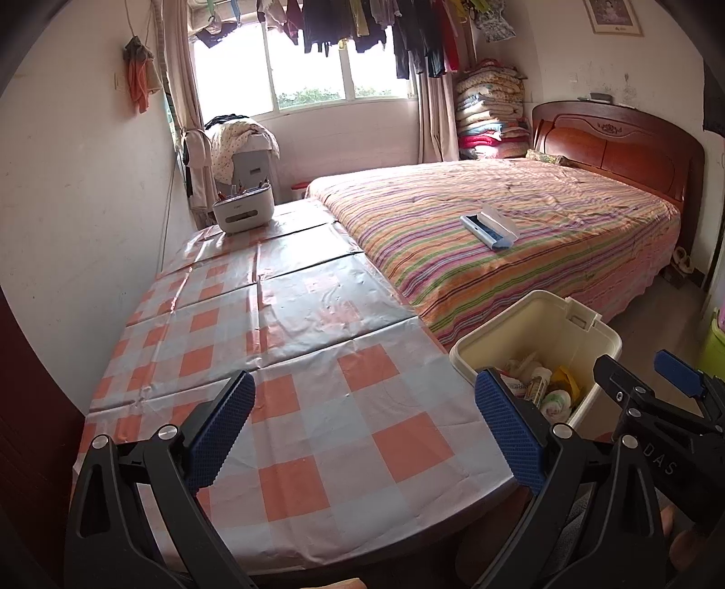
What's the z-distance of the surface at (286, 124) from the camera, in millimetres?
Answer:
2268 millimetres
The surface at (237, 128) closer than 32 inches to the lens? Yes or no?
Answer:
no
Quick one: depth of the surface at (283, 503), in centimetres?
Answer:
18.2 centimetres
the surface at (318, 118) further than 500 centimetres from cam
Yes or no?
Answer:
no
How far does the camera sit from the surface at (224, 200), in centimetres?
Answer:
82.5 centimetres
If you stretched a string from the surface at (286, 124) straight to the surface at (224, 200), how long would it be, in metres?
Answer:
2.002 metres
